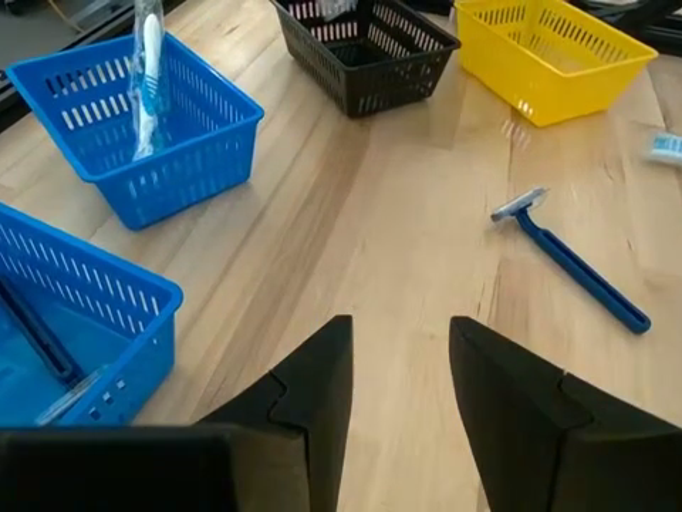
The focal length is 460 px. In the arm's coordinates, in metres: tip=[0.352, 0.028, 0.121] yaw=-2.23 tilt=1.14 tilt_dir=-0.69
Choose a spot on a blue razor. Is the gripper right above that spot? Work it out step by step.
Blue razor: pixel (611, 299)
Where the gripper would land: (364, 511)
Offset right in the picture ≈ 0.147 m
Offset up in the picture ≈ 0.113 m
Picture right, in the arm's axes = (cos(yaw), sin(yaw)) = (cos(-2.23), sin(-2.23)) = (-0.612, -0.790)
Picture up, in the arm's axes = (-sin(yaw), cos(yaw)) = (0.790, -0.612)
Move = offset right * picture right + offset up * picture up = 0.147 * (-0.612, -0.790) + 0.113 * (0.790, -0.612) = (-0.001, -0.185) m
Goal = tip + move = (0.352, 0.028) + (-0.001, -0.185) = (0.351, -0.157) m
Length of the move = sqrt((-0.001)^2 + (-0.185)^2) = 0.185 m
Lined up (within 0.02 m)? 0.185 >= 0.02, so no
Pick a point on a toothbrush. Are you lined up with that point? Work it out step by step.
Toothbrush: pixel (675, 150)
Where the gripper would land: (364, 511)
Offset right in the picture ≈ 0.250 m
Offset up in the picture ≈ 0.260 m
Picture right, in the arm's axes = (cos(yaw), sin(yaw)) = (cos(-2.23), sin(-2.23)) = (-0.612, -0.790)
Picture up, in the arm's axes = (-sin(yaw), cos(yaw)) = (0.790, -0.612)
Move = offset right * picture right + offset up * picture up = 0.250 * (-0.612, -0.790) + 0.260 * (0.790, -0.612) = (0.052, -0.357) m
Goal = tip + move = (0.352, 0.028) + (0.052, -0.357) = (0.404, -0.329) m
Length of the move = sqrt(0.052^2 + (-0.357)^2) = 0.361 m
Lined up (within 0.02 m)? 0.361 >= 0.02, so no
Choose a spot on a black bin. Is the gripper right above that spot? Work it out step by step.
Black bin: pixel (372, 37)
Where the gripper would land: (364, 511)
Offset right in the picture ≈ 0.006 m
Offset up in the picture ≈ 0.436 m
Picture right, in the arm's axes = (cos(yaw), sin(yaw)) = (cos(-2.23), sin(-2.23)) = (-0.612, -0.790)
Picture up, in the arm's axes = (-sin(yaw), cos(yaw)) = (0.790, -0.612)
Move = offset right * picture right + offset up * picture up = 0.006 * (-0.612, -0.790) + 0.436 * (0.790, -0.612) = (0.341, -0.272) m
Goal = tip + move = (0.352, 0.028) + (0.341, -0.272) = (0.693, -0.244) m
Length of the move = sqrt(0.341^2 + (-0.272)^2) = 0.436 m
Lined up (within 0.02 m)? 0.436 >= 0.02, so no
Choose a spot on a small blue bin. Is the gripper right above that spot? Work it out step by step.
Small blue bin: pixel (71, 83)
Where the gripper would land: (364, 511)
Offset right in the picture ≈ -0.218 m
Offset up in the picture ≈ 0.261 m
Picture right, in the arm's axes = (cos(yaw), sin(yaw)) = (cos(-2.23), sin(-2.23)) = (-0.612, -0.790)
Picture up, in the arm's axes = (-sin(yaw), cos(yaw)) = (0.790, -0.612)
Move = offset right * picture right + offset up * picture up = -0.218 * (-0.612, -0.790) + 0.261 * (0.790, -0.612) = (0.340, 0.012) m
Goal = tip + move = (0.352, 0.028) + (0.340, 0.012) = (0.692, 0.040) m
Length of the move = sqrt(0.340^2 + 0.012^2) = 0.340 m
Lined up (within 0.02 m)? 0.340 >= 0.02, so no
